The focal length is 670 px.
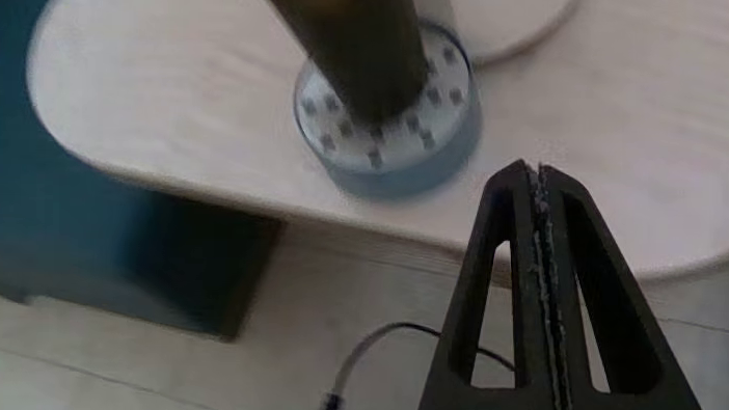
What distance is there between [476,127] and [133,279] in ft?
2.012

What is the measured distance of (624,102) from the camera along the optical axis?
0.426m

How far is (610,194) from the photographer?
0.401m

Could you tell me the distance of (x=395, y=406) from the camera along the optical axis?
1161mm

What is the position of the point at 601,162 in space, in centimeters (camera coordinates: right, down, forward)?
(15.3, -2.8, 41.3)

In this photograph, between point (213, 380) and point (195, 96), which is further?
point (213, 380)

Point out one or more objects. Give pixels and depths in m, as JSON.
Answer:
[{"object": "cup", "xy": [349, 18], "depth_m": 0.338}]

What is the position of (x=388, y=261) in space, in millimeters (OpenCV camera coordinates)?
(51, 107, 1274)

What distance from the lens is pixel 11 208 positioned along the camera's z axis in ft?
3.277

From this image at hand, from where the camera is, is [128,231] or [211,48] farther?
[128,231]

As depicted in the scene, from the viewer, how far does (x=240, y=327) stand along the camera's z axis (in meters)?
1.306

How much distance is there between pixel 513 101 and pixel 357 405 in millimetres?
853

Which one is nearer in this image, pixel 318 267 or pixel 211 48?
pixel 211 48

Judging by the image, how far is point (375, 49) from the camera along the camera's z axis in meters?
0.363

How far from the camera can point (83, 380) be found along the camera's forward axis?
137.9 centimetres

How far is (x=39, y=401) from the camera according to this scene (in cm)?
139.3

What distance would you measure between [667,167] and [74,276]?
872 mm

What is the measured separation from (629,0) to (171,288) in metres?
0.746
